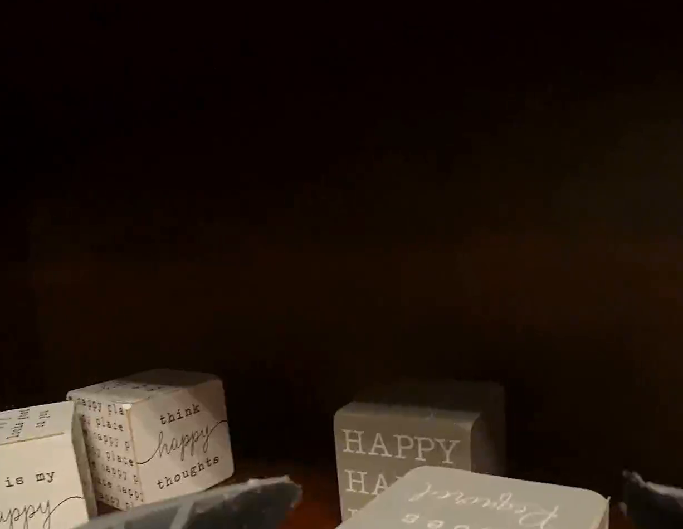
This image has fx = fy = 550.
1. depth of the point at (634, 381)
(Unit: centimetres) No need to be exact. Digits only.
32
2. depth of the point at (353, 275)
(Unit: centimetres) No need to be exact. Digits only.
43
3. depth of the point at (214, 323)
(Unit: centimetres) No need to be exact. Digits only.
51
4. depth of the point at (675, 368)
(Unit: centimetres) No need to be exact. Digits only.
31
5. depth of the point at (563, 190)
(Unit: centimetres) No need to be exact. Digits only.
34
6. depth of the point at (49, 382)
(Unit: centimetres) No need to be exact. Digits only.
65
